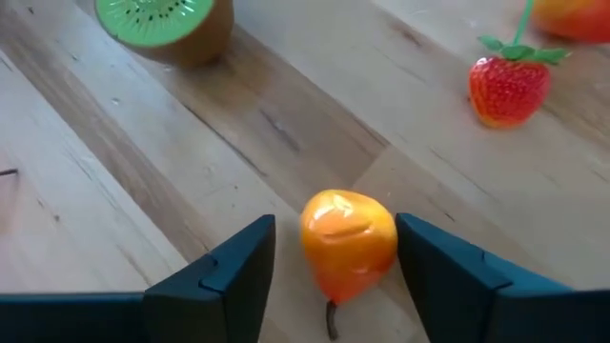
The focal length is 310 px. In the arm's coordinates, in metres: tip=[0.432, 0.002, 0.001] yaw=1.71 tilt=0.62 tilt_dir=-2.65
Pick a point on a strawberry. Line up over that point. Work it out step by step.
Strawberry: at (509, 85)
Going straight down, the gripper lands at: (341, 223)
Offset right in the picture: about 0.058 m
Offset up in the picture: about 0.044 m
Picture right, in the arm's axes = (cos(yaw), sin(yaw)) = (cos(1.71), sin(1.71)) = (-0.139, 0.990)
Picture up, in the arm's axes = (-sin(yaw), cos(yaw)) = (-0.990, -0.139)
Move = offset right * picture right + offset up * picture up = 0.058 * (-0.139, 0.990) + 0.044 * (-0.990, -0.139) = (-0.052, 0.051) m
Target = tip + move = (0.432, 0.002) + (-0.052, 0.051) = (0.380, 0.053) m
Length of the move = sqrt((-0.052)^2 + 0.051^2) = 0.073 m
Lined up already (within 0.02 m)? 0.073 >= 0.02, so no
